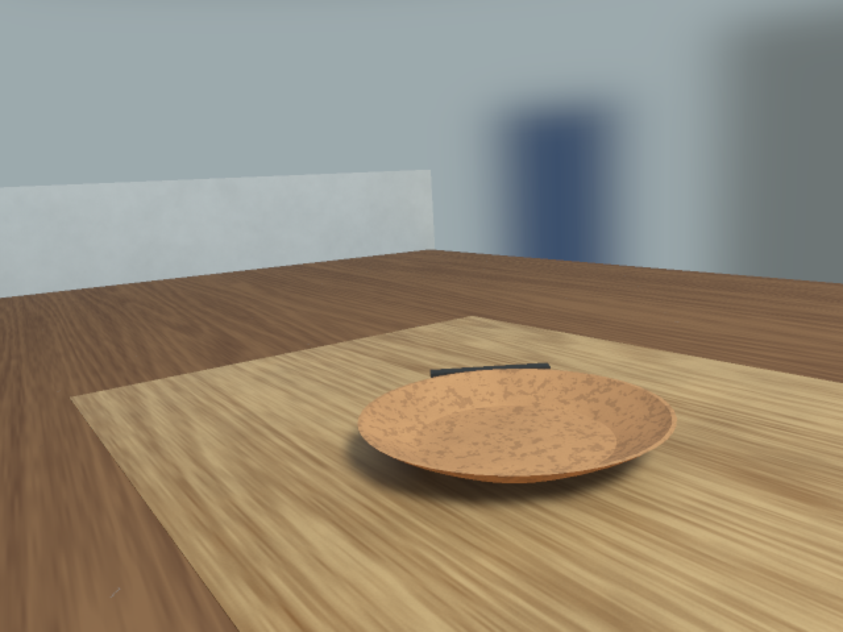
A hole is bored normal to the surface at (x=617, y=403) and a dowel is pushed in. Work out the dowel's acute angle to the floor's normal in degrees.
29 deg

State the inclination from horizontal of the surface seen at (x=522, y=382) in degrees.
30 deg

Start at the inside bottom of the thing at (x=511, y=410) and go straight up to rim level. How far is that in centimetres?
1.3 cm

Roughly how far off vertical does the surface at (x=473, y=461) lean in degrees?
90 deg

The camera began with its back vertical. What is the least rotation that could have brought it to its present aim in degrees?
11 deg

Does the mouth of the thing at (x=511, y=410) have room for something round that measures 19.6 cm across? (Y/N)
N

